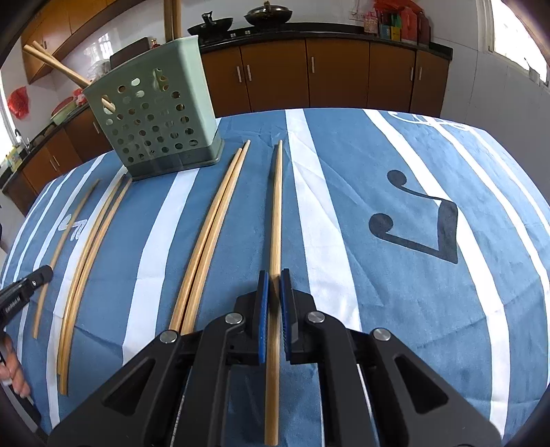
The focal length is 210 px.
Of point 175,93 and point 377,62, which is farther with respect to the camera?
point 377,62

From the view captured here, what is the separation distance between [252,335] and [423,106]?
6.169 feet

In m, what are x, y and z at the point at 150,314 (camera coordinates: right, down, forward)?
(-0.089, 0.065, 0.123)

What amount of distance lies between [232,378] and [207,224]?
0.376ft

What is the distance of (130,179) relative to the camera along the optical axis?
0.758ft

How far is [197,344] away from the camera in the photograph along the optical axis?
0.069 metres

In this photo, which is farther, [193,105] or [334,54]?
[334,54]

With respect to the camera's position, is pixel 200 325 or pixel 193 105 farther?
pixel 193 105

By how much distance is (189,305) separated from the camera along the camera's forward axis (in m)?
0.121

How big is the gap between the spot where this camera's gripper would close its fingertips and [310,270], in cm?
2.4

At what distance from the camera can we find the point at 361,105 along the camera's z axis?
4.020 ft

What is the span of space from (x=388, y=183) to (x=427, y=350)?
15.1cm

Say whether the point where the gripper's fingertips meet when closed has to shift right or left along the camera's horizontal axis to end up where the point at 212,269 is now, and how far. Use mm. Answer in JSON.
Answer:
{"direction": "left", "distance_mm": 45}

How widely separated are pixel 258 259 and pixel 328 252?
0.160ft

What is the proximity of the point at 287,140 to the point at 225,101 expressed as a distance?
1.184 meters

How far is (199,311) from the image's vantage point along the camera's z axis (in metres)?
0.124

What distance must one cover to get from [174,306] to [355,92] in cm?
151.4

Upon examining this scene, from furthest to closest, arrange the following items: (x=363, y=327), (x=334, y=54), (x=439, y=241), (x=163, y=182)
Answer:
(x=334, y=54)
(x=163, y=182)
(x=439, y=241)
(x=363, y=327)

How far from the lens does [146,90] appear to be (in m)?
0.146

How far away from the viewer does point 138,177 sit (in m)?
0.231

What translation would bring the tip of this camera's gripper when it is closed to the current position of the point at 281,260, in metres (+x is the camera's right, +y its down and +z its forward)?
(0.003, -0.011, 0.014)

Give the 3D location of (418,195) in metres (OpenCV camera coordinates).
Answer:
(0.138, -0.027, 0.169)

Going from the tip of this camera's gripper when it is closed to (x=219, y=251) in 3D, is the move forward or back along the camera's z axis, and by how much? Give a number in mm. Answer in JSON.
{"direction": "forward", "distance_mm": 24}

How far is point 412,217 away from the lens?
0.502 ft

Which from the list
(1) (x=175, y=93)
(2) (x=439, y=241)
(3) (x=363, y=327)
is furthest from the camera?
(1) (x=175, y=93)

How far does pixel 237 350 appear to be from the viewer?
0.217 feet

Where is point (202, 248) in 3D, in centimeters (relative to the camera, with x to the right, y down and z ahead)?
(-5.4, 1.9, 15.2)
